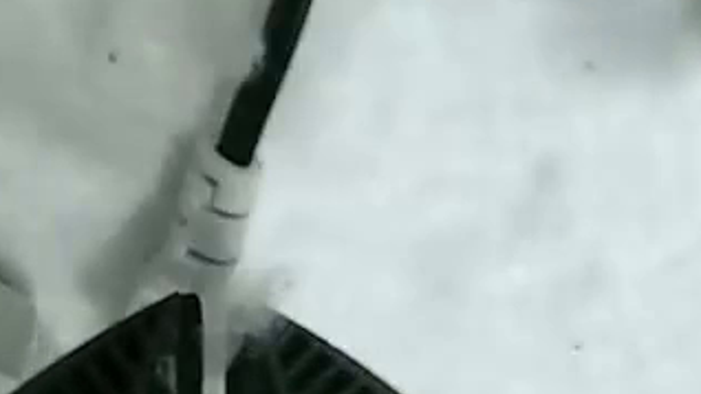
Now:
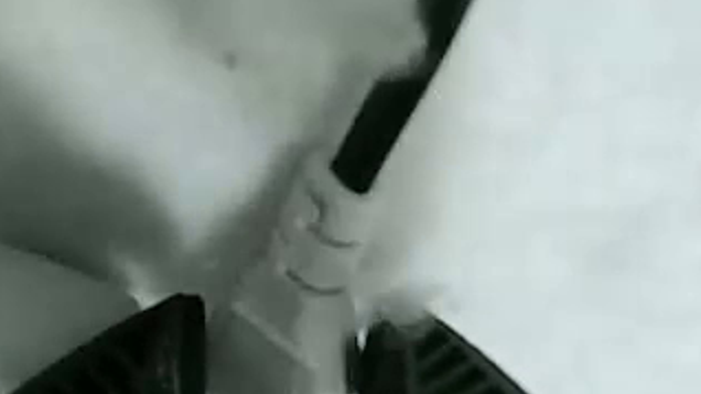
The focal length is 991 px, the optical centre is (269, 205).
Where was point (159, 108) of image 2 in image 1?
[63, 116]
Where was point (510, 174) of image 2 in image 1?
[350, 197]
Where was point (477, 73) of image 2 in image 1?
[319, 101]
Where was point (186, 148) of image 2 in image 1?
[83, 155]
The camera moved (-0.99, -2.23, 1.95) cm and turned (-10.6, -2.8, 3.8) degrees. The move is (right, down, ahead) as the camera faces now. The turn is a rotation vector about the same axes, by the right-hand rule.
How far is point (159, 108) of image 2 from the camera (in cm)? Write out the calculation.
Same point in image 1: (63, 116)
Lens distortion: small
Without the rotation = (63, 116) rotated by (10.6, 2.8, -3.8) degrees = (95, -59)
Shift in y = -59 - 108 = -167 px
Pixels from centre = -59 - 205 = -264 px
Depth = (focal length * move down - pixels from centre * move ahead) / shift = (991 * (-2.23) - (-264) * 1.95) / (-167) = (-2209.93 - (-514.8)) / (-167) = -1695.13 / (-167) = 10.2 cm
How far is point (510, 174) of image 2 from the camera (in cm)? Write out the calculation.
Same point in image 1: (350, 197)
Lens distortion: small
Without the rotation = (350, 197) rotated by (10.6, 2.8, -3.8) degrees = (394, 4)
Shift in y = 4 - 174 = -170 px
Pixels from centre = 4 - 205 = -201 px
Depth = (focal length * move down - pixels from centre * move ahead) / shift = (991 * (-2.23) - (-201) * 1.95) / (-170) = (-2209.93 - (-391.95)) / (-170) = -1817.98 / (-170) = 10.7 cm
